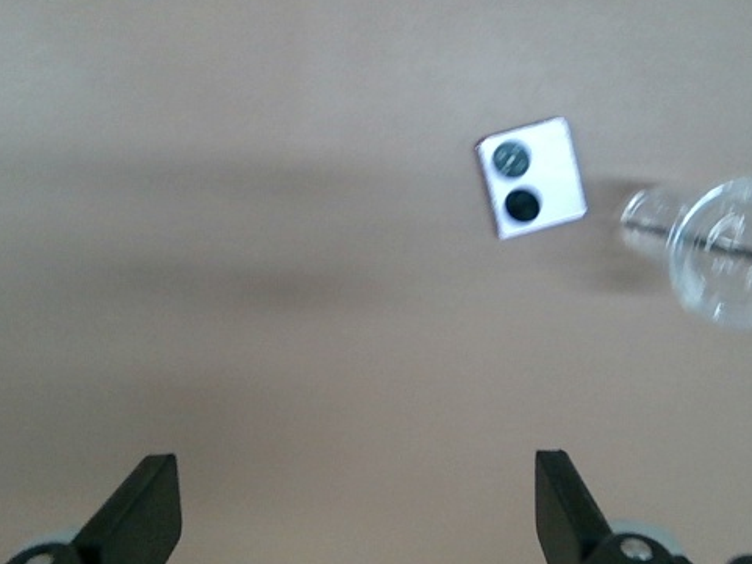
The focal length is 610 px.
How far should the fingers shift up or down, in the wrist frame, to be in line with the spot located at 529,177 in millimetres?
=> 73 mm up in the wrist view.
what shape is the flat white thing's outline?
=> It's roughly rectangular.
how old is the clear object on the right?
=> Can't tell its age from a photo.
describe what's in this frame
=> A wrist or gripper camera view of a plain beige-grey surface with a small white block bearing two dark circles, a clear glass-like object cut off at the right edge, and two black gripper fingers at the bottom.
